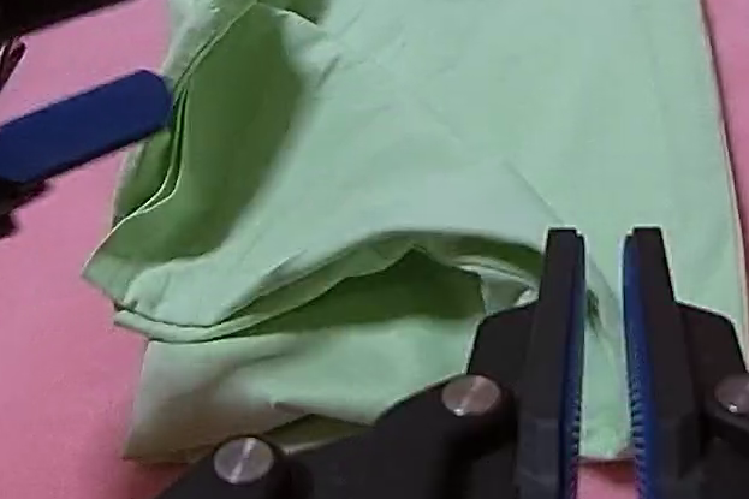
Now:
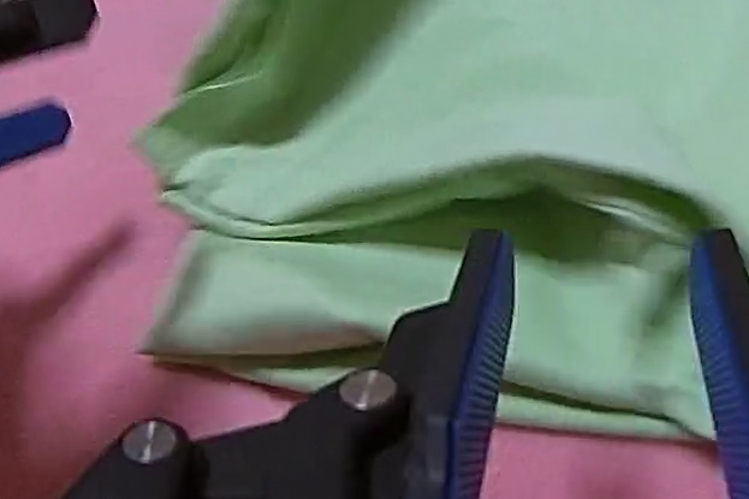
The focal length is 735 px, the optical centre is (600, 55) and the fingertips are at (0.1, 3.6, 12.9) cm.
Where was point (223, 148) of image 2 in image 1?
[160, 265]
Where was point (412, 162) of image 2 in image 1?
[313, 251]
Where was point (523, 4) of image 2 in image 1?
[399, 86]
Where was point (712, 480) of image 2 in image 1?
[618, 496]
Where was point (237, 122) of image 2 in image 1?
[167, 240]
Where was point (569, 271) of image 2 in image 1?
[457, 327]
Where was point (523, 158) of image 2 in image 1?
[395, 233]
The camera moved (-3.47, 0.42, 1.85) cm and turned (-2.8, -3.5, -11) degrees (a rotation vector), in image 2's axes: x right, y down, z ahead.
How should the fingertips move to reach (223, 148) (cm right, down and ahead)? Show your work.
Same point in image 1: (160, 265)
Lens distortion: too large to triangulate
Depth ~ 25.8 cm
Right of the camera ~ -14.7 cm
Down from the camera ~ 3.6 cm
Offset = (right, down, depth) - fingertips = (-14.7, 3.6, 25.8) - (0.1, 3.6, 12.9) = (-14.8, 0.0, 12.9) cm
Between the fingers? no
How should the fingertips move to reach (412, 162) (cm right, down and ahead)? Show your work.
Same point in image 1: (313, 251)
Lens distortion: too large to triangulate
Depth ~ 20.8 cm
Right of the camera ~ -5.5 cm
Down from the camera ~ 3.1 cm
Offset = (right, down, depth) - fingertips = (-5.5, 3.1, 20.8) - (0.1, 3.6, 12.9) = (-5.6, -0.5, 7.9) cm
Between the fingers? no
